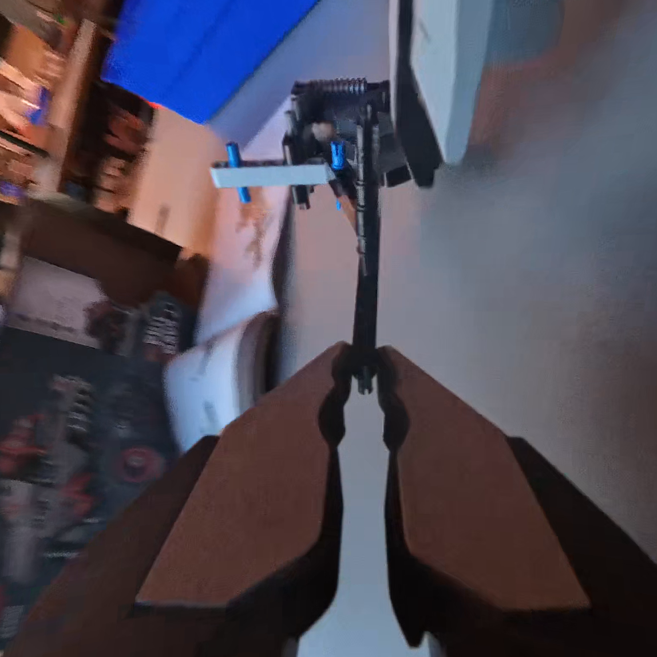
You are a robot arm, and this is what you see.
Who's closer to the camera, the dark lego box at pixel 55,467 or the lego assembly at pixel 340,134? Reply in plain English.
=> The lego assembly is closer.
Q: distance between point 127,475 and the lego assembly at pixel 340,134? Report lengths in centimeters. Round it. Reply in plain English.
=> About 28 cm, straight-line.
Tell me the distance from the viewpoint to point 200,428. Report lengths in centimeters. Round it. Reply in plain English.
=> 33 cm from the camera.
